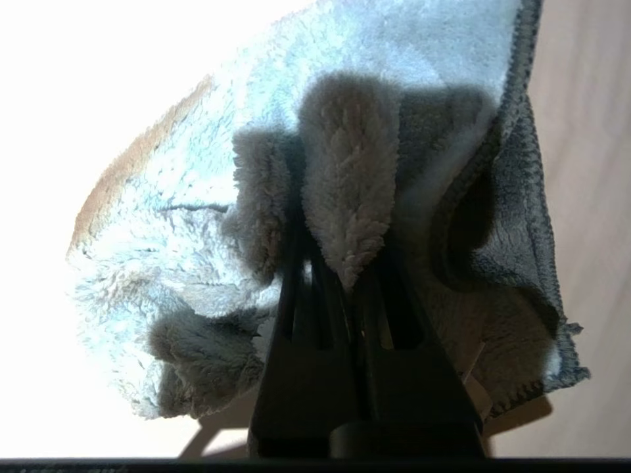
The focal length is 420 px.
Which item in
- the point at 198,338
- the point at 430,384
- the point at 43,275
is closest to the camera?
the point at 430,384

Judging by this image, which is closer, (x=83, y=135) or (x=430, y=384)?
(x=430, y=384)

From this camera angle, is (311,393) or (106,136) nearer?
(311,393)

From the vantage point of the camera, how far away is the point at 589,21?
149 mm

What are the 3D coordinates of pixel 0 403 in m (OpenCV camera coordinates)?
(-0.119, 0.063, 0.157)

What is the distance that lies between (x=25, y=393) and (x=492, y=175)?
0.187 m

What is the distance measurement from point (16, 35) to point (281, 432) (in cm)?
14.9

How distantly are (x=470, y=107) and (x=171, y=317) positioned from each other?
11.1 centimetres

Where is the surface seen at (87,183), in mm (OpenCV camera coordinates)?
(-79, -18, 145)

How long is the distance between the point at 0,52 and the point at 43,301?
0.085m

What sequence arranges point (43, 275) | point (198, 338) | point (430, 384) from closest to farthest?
point (430, 384) → point (198, 338) → point (43, 275)

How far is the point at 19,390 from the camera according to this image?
6.17 inches

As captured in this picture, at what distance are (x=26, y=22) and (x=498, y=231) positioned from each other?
16.9cm

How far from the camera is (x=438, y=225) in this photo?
13.4 cm

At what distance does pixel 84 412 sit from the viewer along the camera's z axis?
160mm

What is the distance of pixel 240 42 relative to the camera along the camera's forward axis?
139 mm

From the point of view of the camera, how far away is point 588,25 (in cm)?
14.9

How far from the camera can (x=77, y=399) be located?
159 mm

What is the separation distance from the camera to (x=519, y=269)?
0.481 ft

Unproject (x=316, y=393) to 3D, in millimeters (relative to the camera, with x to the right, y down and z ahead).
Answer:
(0, 27, 74)

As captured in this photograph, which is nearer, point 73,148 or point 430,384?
point 430,384

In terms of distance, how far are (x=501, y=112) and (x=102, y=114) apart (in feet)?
0.427

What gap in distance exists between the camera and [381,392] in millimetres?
73
